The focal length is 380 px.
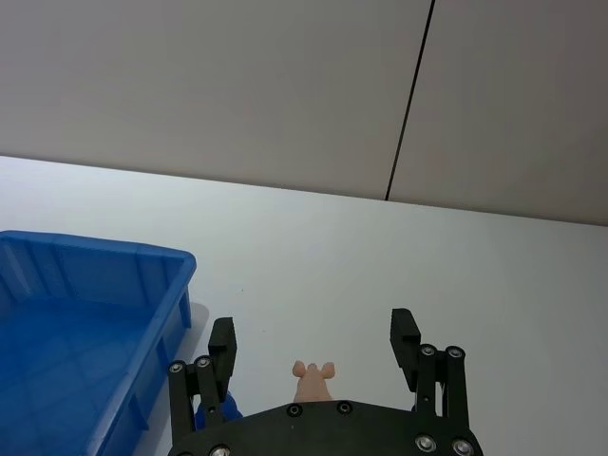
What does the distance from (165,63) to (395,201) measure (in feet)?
1.220

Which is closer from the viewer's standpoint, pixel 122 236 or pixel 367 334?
pixel 367 334

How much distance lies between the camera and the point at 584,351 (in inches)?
14.06

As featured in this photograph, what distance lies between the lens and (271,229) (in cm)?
48.1

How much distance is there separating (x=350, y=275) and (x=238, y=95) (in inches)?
10.99

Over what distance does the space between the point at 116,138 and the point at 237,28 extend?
0.803 ft

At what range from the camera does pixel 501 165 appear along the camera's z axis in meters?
0.516

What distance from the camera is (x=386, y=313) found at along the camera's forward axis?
1.248 ft

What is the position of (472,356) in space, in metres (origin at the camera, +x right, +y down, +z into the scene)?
(0.158, 0.119, 0.344)

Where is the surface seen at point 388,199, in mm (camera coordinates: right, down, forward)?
(129, -43, 566)

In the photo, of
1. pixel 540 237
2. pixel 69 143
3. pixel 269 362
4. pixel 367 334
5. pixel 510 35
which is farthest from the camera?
pixel 69 143

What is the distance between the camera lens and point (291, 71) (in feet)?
1.554

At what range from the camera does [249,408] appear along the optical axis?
28.9 centimetres

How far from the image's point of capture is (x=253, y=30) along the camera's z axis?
44.9 centimetres

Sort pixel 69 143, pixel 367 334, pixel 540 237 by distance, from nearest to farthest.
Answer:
pixel 367 334, pixel 540 237, pixel 69 143

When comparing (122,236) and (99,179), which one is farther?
(99,179)

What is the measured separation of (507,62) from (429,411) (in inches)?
17.84

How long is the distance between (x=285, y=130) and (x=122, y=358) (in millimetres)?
347

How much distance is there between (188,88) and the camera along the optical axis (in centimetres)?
49.7

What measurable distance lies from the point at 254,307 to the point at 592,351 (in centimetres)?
33.1

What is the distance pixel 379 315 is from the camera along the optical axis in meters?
0.377

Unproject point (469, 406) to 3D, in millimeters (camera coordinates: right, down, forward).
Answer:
(137, 146, 304)

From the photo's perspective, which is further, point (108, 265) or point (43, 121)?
point (43, 121)
